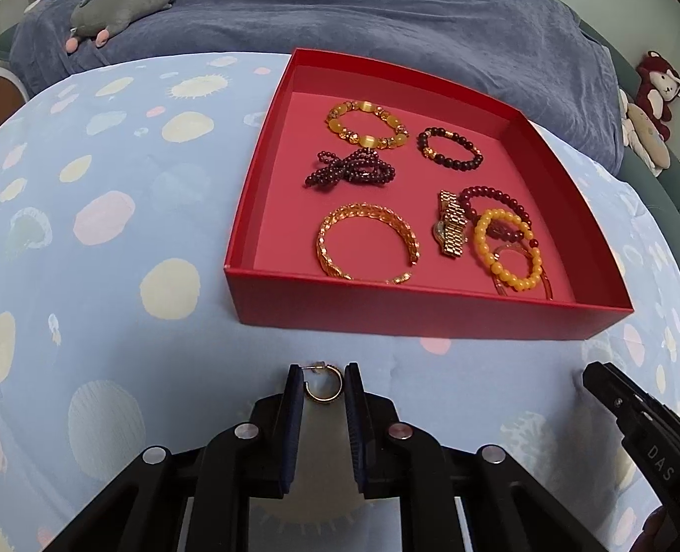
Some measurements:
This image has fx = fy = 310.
Query: distance camera pixel (329,458)
Answer in m.
Result: I'd say 0.112 m.
Query: Compute the depth of pixel (416,213) in camera coordinates. Answer in m.
Result: About 0.197 m from the camera.
Query: Length of the straight line joining pixel (456,298) and pixel (245,281) in m?
Result: Best guess: 0.077 m.
Query: Where along the depth axis is pixel (530,225), counting from the camera in m?
Result: Roughly 0.214 m.
Query: what is distance of pixel (245,281) to the camera
Answer in m.
Result: Roughly 0.101 m from the viewpoint.
Query: From the camera's viewpoint, is pixel (176,195) closer in than pixel (456,298)? (Y/N)
Result: N.
Query: Tell me the distance from the viewpoint to pixel (317,140). Answer in m.
Result: About 0.219 m from the camera.
